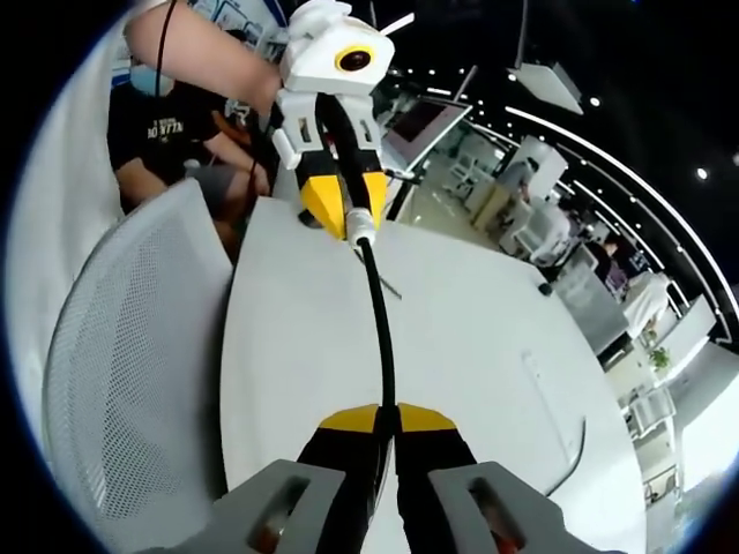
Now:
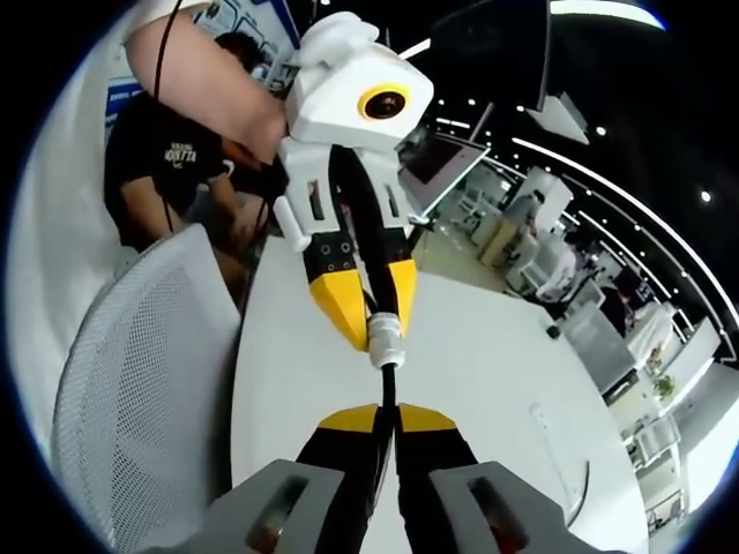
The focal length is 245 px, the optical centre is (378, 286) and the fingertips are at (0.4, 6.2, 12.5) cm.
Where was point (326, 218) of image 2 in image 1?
[312, 141]
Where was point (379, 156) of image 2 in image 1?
[356, 99]
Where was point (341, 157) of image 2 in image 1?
[325, 104]
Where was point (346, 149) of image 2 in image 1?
[329, 96]
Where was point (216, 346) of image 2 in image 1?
[208, 293]
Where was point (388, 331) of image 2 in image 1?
[361, 218]
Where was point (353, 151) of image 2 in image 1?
[335, 97]
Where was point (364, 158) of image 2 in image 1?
[343, 102]
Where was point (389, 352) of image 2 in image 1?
[361, 228]
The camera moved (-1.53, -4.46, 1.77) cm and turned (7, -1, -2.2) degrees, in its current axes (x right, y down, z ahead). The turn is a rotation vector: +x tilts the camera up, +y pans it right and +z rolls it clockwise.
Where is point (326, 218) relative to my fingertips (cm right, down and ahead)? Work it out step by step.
Match in image 1: (312, 141)
Lens distortion: too large to triangulate
Depth by eye ≈ 13.2 cm
Right of the camera ≈ -2.9 cm
Down from the camera ≈ -3.8 cm
Offset = (right, down, depth) − fingertips = (-2.9, -3.8, 13.2) − (0.4, 6.2, 12.5) = (-3.3, -10.0, 0.7) cm
Would closing now pinch that exact spot? no
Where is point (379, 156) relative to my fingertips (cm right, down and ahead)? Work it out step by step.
Match in image 1: (356, 99)
Lens distortion: too large to triangulate
Depth by eye ≈ 16.4 cm
Right of the camera ≈ 0.1 cm
Down from the camera ≈ -9.7 cm
Offset = (right, down, depth) − fingertips = (0.1, -9.7, 16.4) − (0.4, 6.2, 12.5) = (-0.3, -15.9, 3.9) cm
Would closing now pinch that exact spot? no
